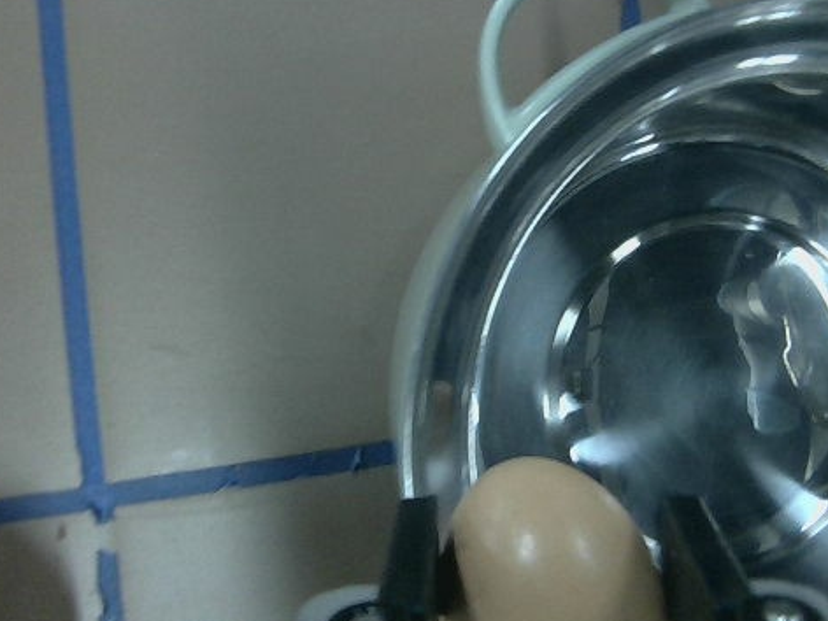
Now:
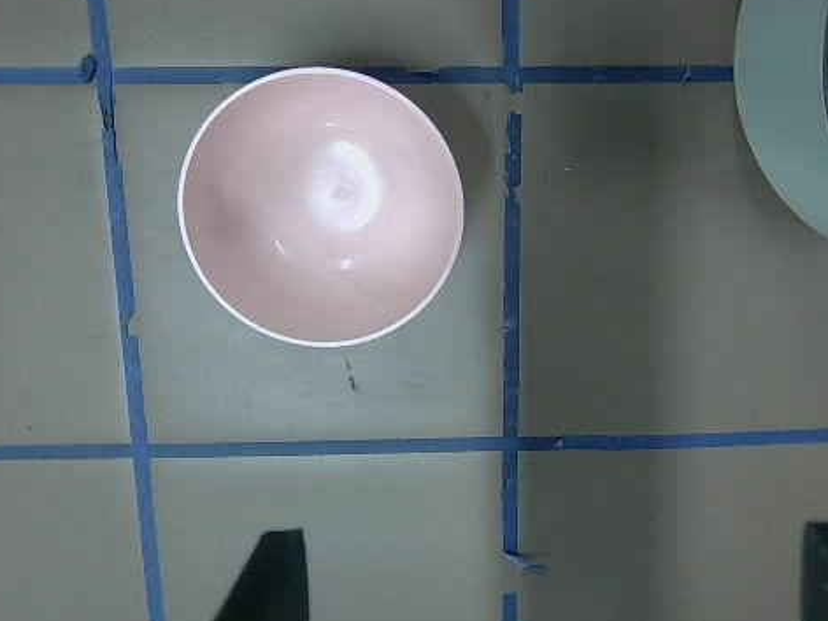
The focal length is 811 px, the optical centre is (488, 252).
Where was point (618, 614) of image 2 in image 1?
out of view
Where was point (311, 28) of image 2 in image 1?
out of view
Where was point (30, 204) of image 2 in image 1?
out of view
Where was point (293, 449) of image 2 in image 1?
out of view
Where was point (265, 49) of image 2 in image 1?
out of view
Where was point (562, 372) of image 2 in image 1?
out of view
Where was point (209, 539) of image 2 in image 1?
out of view
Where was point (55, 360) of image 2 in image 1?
out of view
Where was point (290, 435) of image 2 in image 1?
out of view
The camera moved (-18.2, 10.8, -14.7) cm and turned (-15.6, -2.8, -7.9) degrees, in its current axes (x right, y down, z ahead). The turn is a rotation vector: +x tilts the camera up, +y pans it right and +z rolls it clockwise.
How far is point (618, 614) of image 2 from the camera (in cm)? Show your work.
Same point in image 1: out of view, so can't triangulate
Estimated depth ≈ 56.8 cm
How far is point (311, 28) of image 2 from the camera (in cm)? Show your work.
Same point in image 1: out of view, so can't triangulate
Estimated depth ≈ 47.6 cm
